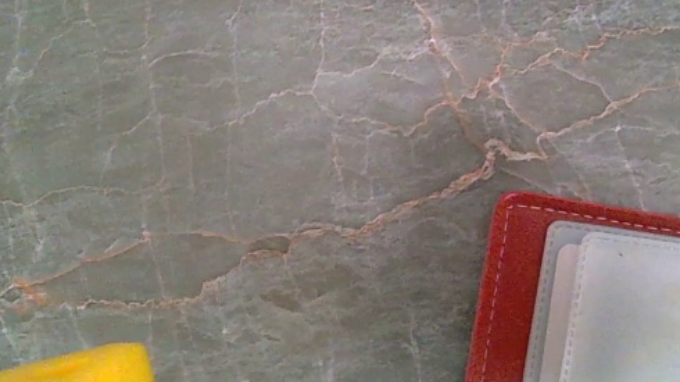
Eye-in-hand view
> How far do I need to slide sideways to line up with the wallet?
4.2 cm to the right
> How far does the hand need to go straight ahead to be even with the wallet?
3.2 cm
